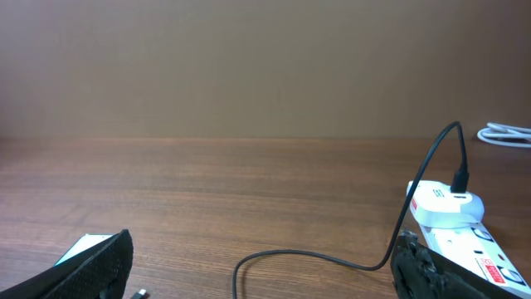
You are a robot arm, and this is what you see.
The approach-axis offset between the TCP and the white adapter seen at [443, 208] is 17.5 cm.
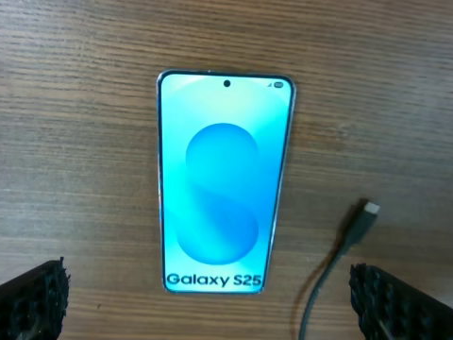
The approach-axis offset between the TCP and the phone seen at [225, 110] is 8.6 cm.
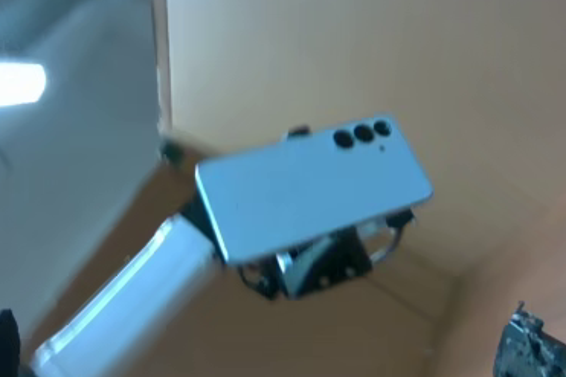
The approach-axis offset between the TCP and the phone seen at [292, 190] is 20.5 cm.
